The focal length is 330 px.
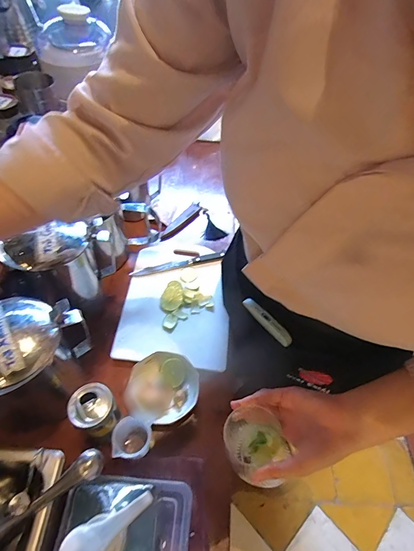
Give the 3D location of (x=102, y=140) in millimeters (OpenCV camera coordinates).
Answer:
(-96, -124, 298)

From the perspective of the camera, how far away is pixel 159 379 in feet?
1.85

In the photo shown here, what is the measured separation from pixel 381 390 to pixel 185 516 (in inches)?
13.31

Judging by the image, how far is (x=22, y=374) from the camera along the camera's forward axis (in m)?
0.39

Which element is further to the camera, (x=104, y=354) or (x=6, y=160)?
(x=104, y=354)

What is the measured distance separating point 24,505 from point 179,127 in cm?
41.4

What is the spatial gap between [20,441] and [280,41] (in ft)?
2.02

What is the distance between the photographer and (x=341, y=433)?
320 millimetres

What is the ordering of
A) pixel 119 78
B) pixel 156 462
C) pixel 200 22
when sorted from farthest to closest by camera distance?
pixel 156 462, pixel 119 78, pixel 200 22

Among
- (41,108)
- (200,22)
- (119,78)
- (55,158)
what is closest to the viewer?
(200,22)

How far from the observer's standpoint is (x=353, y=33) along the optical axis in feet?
0.53

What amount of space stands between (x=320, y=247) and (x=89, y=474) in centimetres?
28.9

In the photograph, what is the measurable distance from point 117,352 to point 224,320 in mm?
219

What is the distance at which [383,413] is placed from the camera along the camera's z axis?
315 mm

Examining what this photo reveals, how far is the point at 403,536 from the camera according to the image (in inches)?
42.79

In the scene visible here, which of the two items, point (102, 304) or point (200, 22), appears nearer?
point (200, 22)

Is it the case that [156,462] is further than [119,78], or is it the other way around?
[156,462]

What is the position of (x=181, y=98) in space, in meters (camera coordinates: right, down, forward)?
(-0.021, -0.145, 0.267)

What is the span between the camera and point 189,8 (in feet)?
0.68

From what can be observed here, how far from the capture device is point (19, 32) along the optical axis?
103.0 cm

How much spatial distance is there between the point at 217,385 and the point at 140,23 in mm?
536

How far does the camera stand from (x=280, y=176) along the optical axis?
0.24 metres

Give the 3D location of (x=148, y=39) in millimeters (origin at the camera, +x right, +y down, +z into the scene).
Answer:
(-42, -170, 233)
